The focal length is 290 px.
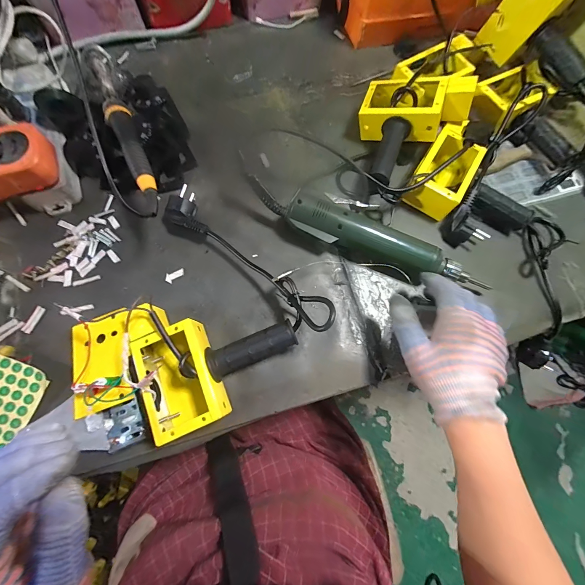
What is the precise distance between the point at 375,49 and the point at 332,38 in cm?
7.3

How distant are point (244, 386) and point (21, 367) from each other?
22.6 cm

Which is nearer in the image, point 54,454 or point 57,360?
point 54,454

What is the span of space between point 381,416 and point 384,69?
1004mm

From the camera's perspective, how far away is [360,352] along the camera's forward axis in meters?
0.32

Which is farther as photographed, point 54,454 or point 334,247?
point 334,247

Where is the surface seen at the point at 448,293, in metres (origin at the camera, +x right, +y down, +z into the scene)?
(0.147, 0.001, 0.269)

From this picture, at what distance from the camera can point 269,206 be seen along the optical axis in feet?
1.10

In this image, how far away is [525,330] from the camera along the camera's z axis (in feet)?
1.16

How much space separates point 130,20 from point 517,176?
23.78 inches

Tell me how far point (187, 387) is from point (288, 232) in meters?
0.21

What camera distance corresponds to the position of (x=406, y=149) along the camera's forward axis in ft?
1.31

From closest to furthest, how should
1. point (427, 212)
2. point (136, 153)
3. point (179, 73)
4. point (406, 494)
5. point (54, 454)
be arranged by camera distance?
point (54, 454), point (136, 153), point (427, 212), point (179, 73), point (406, 494)

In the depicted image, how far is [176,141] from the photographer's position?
38.2cm

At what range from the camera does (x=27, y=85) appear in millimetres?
366

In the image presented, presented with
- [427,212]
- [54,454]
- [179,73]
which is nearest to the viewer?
[54,454]

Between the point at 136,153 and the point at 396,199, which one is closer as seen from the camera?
the point at 136,153

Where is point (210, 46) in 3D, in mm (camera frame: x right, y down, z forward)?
(-128, -383, 447)

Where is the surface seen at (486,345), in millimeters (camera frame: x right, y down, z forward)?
(168, 46, 249)

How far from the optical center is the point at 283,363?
316mm

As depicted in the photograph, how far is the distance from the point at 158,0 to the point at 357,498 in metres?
0.75

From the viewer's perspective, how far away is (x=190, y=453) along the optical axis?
1.381ft

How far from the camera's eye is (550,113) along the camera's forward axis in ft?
1.42
